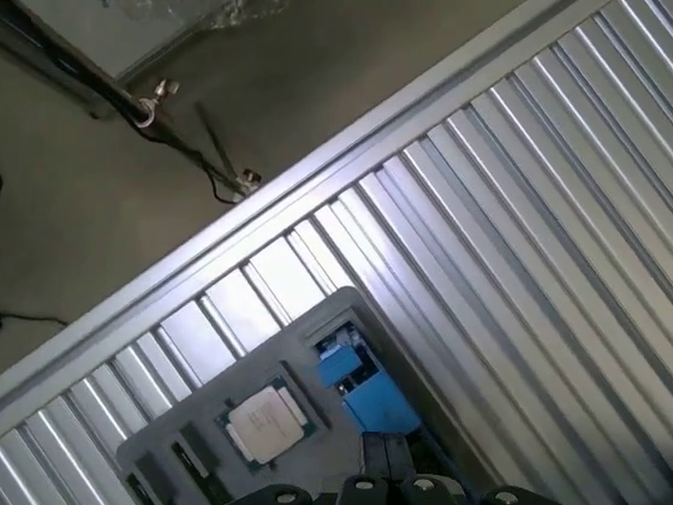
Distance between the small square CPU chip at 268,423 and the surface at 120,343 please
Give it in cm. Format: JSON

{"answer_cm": 12.3}

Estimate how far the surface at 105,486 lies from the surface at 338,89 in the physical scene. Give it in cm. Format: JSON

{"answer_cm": 105.9}

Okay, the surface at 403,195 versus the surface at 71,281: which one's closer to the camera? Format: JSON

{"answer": "surface at 403,195"}

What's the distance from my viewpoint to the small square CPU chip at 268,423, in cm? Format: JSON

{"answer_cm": 31.1}

